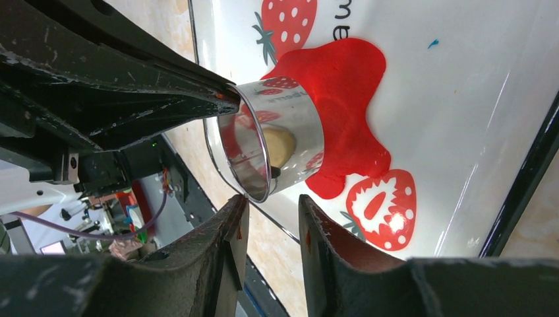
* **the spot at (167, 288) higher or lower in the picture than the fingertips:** lower
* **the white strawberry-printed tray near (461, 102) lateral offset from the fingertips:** 8.1 cm right
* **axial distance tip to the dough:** 1.8 cm
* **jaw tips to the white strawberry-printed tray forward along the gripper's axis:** 1.6 cm
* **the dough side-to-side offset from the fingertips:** 0.3 cm right
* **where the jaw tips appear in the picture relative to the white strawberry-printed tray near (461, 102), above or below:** below
